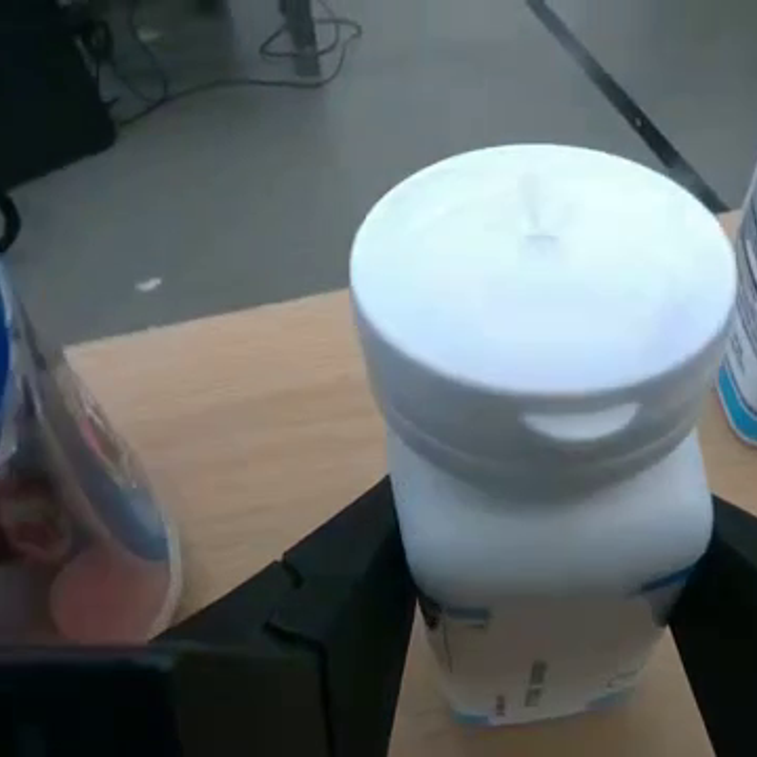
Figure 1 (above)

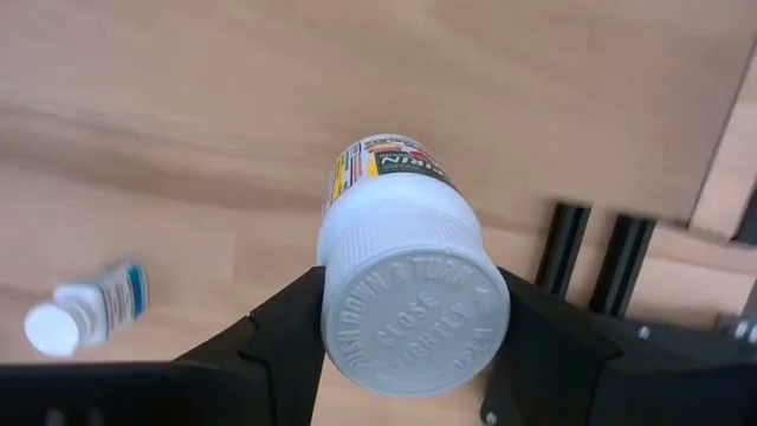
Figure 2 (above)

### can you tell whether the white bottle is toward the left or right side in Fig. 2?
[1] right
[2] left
[2]

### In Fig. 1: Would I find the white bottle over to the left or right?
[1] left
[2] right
[2]

